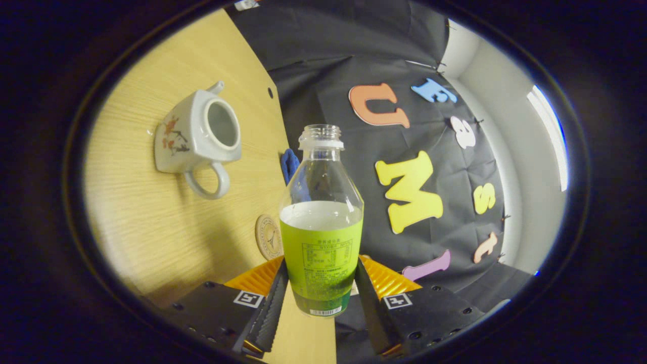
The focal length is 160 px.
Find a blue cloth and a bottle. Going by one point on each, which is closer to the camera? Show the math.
Blue cloth: pixel (286, 167), depth ≈ 48.2 cm
Bottle: pixel (322, 202), depth ≈ 9.7 cm
Comparison: 9.7 < 48.2
Answer: bottle
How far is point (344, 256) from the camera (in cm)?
9.8
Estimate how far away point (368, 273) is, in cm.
10.0
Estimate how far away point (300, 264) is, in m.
0.098
